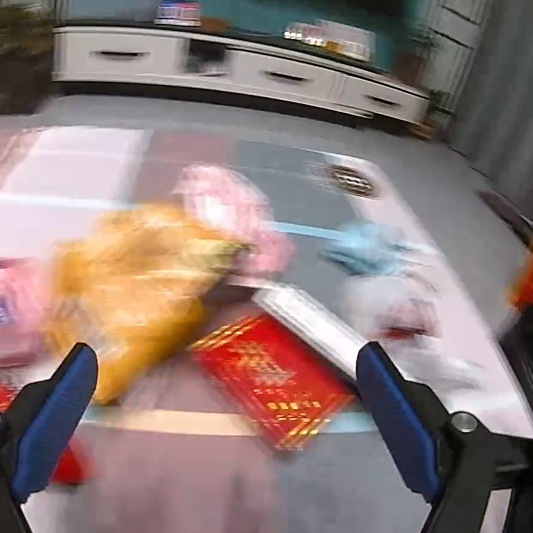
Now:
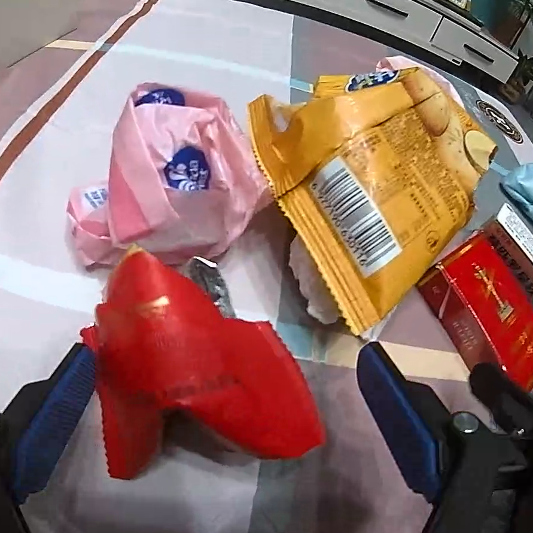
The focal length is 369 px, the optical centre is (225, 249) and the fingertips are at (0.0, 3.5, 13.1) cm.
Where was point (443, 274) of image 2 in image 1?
[203, 356]
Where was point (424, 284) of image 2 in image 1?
[194, 364]
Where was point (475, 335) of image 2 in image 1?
[240, 399]
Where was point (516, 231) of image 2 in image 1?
[287, 306]
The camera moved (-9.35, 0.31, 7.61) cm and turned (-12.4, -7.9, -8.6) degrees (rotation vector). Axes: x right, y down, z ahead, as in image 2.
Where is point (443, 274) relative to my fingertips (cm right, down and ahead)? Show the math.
In image 1: (203, 356)
Lens distortion: too large to triangulate
Depth ≈ 15.5 cm
Right of the camera ≈ 10.5 cm
Down from the camera ≈ 1.2 cm
From the fingertips = (right, down, depth) - fingertips = (10.5, 1.2, 15.5) - (0.0, 3.5, 13.1) = (10.5, -2.3, 2.4) cm
If I closed now, would that point be between the fingertips? no
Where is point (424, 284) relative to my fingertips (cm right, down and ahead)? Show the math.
In image 1: (194, 364)
Lens distortion: too large to triangulate
Depth ≈ 16.6 cm
Right of the camera ≈ 10.0 cm
Down from the camera ≈ 1.8 cm
From the fingertips = (right, down, depth) - fingertips = (10.0, 1.8, 16.6) - (0.0, 3.5, 13.1) = (10.0, -1.7, 3.5) cm
If I closed now, would that point be between the fingertips? no
